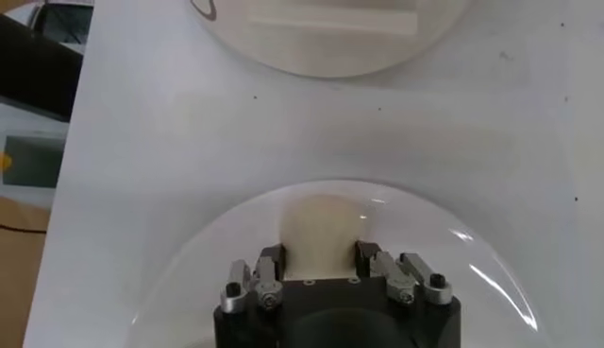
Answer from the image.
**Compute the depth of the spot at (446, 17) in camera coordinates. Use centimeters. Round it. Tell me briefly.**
From the viewpoint of this photo, the spot at (446, 17) is 28 cm away.

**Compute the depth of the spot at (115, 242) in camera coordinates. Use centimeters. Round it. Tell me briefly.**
From the viewpoint of this photo, the spot at (115, 242) is 25 cm away.

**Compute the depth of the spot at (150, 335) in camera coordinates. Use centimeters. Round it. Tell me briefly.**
From the viewpoint of this photo, the spot at (150, 335) is 23 cm away.

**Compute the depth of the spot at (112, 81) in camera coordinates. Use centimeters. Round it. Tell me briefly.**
From the viewpoint of this photo, the spot at (112, 81) is 27 cm away.

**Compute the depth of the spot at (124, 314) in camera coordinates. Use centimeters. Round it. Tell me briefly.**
From the viewpoint of this photo, the spot at (124, 314) is 24 cm away.

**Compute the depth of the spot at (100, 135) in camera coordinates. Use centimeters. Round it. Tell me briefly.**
From the viewpoint of this photo, the spot at (100, 135) is 26 cm away.

